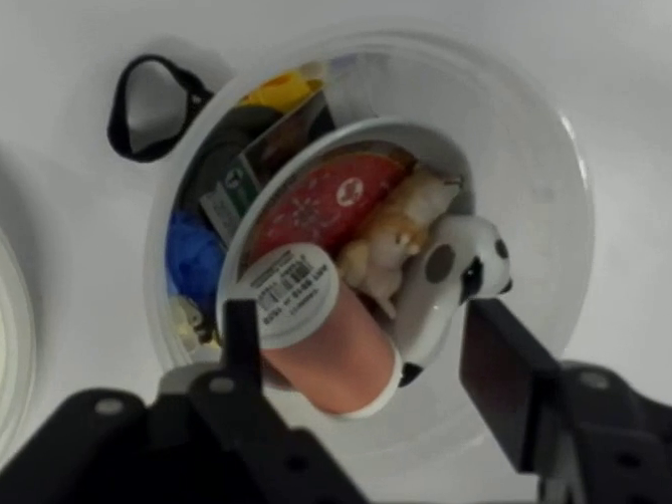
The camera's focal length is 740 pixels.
How far does pixel (x=187, y=32) lie from the point of view of this shot? Measure in cm. Use a full sentence.
Answer: The scene depth at pixel (x=187, y=32) is 22.1 centimetres.
How far does pixel (x=178, y=442) lie from the point of view of this shot? Measure in cm. Use a full sentence.
Answer: The scene depth at pixel (x=178, y=442) is 11.5 centimetres.
How far does pixel (x=668, y=376) lie from the point of view of this shot? Measure in cm. Use a full sentence.
Answer: The scene depth at pixel (x=668, y=376) is 33.0 centimetres.
How far does pixel (x=233, y=309) lie from the point of view of this shot? Measure in cm. Use a full sentence.
Answer: The scene depth at pixel (x=233, y=309) is 15.4 centimetres.
How far does pixel (x=543, y=414) lie from the point of view of this shot? Measure in cm. Use a full sentence.
Answer: The scene depth at pixel (x=543, y=414) is 13.6 centimetres.
How far does pixel (x=262, y=34) lie from the point of view of this shot? Measure in cm. Use a full sentence.
Answer: The scene depth at pixel (x=262, y=34) is 23.0 centimetres.
